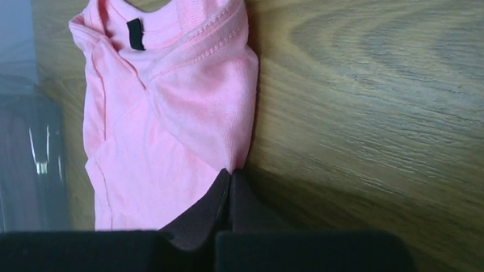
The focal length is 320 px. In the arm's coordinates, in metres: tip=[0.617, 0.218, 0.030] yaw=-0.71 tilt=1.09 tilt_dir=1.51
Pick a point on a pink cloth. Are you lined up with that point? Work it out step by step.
Pink cloth: at (170, 106)
Where the gripper would land, going straight down: (244, 173)
Error right in the picture ≈ -0.030 m
Error up in the picture ≈ 0.032 m
Picture right, in the arm's axes = (cos(yaw), sin(yaw)) = (cos(-0.71), sin(-0.71)) = (0.758, -0.652)
Picture up, in the arm's axes = (-sin(yaw), cos(yaw)) = (0.652, 0.758)
Move = error right × picture right + error up × picture up = -0.030 × (0.758, -0.652) + 0.032 × (0.652, 0.758) = (-0.002, 0.044) m
New position = tip + move = (0.617, 0.218) + (-0.002, 0.044) = (0.615, 0.262) m
Length of the move = √((-0.002)² + 0.044²) = 0.044 m
Lined up (within 0.02 m)? 0.044 ≥ 0.02, so no
